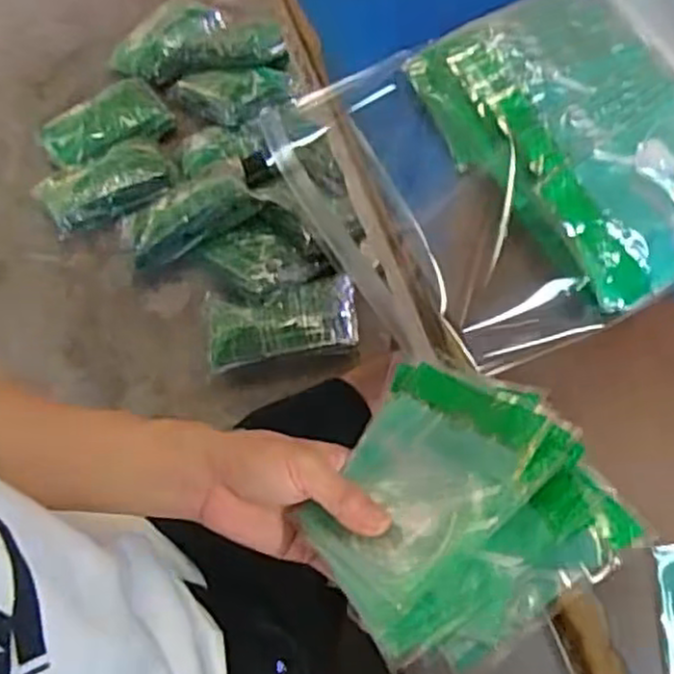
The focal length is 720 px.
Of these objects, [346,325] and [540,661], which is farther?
[346,325]

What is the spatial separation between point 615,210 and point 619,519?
21.7cm

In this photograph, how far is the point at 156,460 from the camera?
0.45 meters

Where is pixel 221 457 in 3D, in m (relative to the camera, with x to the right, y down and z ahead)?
(-0.072, 0.075, 0.449)

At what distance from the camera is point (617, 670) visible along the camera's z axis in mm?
401

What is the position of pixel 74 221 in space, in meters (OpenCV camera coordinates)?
(-0.540, -0.237, 1.485)

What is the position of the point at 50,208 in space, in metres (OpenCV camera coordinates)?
(-0.585, -0.263, 1.473)

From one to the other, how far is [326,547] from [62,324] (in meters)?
1.14

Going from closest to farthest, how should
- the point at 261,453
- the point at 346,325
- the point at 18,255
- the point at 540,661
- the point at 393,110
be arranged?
1. the point at 261,453
2. the point at 393,110
3. the point at 540,661
4. the point at 346,325
5. the point at 18,255

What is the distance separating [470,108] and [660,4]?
0.27 meters

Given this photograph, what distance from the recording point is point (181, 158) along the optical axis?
1.54 meters

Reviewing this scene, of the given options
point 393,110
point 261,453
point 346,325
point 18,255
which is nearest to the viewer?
point 261,453

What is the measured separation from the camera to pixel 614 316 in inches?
19.63

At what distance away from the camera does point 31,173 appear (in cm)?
159.6

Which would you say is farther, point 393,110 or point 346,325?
point 346,325

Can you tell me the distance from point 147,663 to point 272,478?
122 mm

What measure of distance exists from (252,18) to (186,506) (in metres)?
1.58

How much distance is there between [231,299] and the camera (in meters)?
1.36

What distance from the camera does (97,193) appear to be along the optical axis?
148.4cm

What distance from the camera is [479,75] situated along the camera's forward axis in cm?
56.5

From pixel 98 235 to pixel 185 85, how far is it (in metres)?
0.41

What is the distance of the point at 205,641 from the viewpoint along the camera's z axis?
1.557 feet

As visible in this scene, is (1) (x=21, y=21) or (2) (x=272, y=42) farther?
(1) (x=21, y=21)
